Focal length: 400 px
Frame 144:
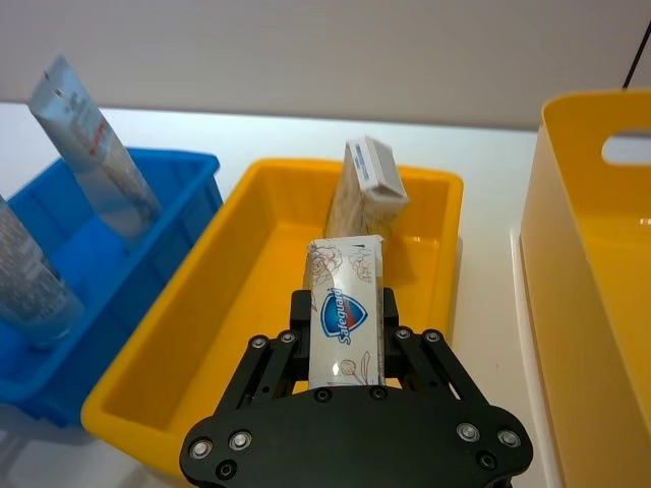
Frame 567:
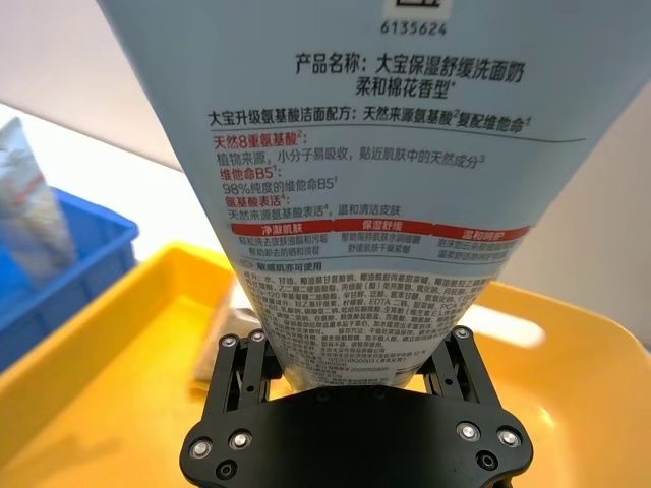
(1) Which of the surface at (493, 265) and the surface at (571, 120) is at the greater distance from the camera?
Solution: the surface at (493, 265)
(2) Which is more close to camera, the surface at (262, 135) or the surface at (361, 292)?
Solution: the surface at (262, 135)
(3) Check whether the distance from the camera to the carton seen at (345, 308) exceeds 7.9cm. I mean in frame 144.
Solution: yes
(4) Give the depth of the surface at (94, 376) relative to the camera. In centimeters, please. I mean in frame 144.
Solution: ~26.5cm
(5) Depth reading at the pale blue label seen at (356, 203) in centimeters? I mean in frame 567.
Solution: ~7.5cm
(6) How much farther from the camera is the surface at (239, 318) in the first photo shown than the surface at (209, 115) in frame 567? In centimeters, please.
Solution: 25.8cm
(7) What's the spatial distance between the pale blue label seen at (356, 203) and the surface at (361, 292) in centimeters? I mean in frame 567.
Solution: ~2.6cm
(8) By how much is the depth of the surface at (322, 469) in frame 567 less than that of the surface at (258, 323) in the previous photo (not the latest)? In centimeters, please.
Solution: 21.7cm
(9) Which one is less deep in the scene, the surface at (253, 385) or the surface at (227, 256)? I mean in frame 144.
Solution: the surface at (253, 385)
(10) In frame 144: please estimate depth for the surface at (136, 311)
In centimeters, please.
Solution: ~29.8cm
